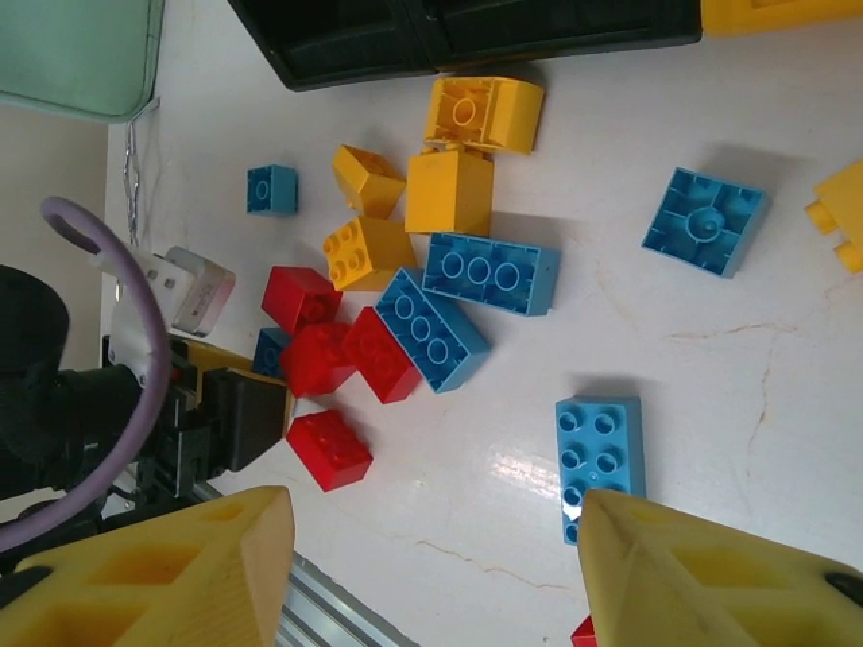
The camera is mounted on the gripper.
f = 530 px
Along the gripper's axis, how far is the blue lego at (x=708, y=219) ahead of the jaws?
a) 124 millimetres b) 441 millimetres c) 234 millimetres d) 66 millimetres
a
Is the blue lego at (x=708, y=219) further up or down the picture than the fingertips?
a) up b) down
a
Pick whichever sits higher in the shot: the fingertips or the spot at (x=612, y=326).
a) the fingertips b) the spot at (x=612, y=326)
b
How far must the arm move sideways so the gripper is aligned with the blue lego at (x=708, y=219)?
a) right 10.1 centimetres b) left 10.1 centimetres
a
